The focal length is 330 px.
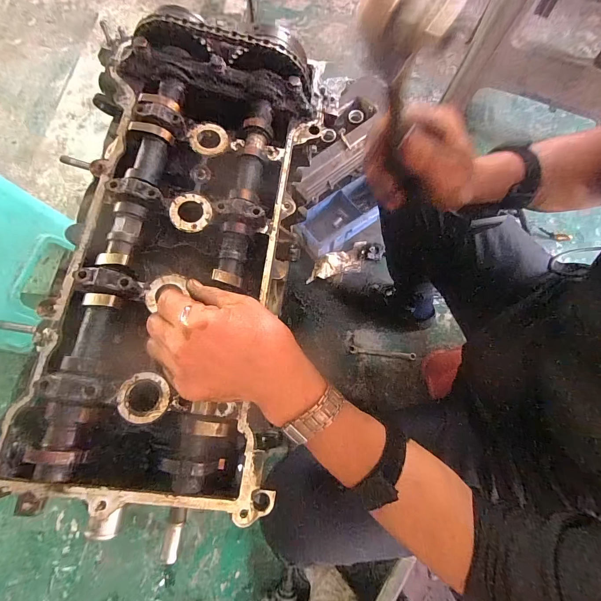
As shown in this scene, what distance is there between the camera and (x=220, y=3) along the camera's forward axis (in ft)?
3.795

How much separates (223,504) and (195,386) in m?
0.106

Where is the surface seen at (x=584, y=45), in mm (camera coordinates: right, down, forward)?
(955, -859, 1106)

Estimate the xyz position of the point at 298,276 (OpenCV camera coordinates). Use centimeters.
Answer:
(-0.6, -6.3, 85.7)

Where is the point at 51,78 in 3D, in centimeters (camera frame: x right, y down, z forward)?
(-85.2, -75.7, 112.2)

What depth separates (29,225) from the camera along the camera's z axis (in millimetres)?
725

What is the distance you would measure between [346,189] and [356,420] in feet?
2.300

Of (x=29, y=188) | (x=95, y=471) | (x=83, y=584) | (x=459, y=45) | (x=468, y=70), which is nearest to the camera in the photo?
(x=95, y=471)

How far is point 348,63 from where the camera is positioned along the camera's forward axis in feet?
3.542

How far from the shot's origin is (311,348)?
2.641 feet

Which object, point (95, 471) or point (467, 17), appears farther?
point (467, 17)

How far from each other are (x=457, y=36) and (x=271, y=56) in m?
1.161

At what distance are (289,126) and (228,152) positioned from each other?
7.9 centimetres

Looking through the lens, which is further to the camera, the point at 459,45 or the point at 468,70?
the point at 459,45

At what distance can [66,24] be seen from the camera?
3.843 feet

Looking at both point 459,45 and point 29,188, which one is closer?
point 29,188

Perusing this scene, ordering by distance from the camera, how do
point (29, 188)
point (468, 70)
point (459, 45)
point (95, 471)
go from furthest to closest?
point (459, 45)
point (29, 188)
point (468, 70)
point (95, 471)

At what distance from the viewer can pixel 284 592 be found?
63.5 centimetres

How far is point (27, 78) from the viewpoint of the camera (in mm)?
1117

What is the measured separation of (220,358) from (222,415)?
0.073 metres

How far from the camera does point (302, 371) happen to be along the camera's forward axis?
249 millimetres

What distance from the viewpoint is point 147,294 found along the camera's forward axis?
0.293m

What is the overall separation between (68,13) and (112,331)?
1516mm
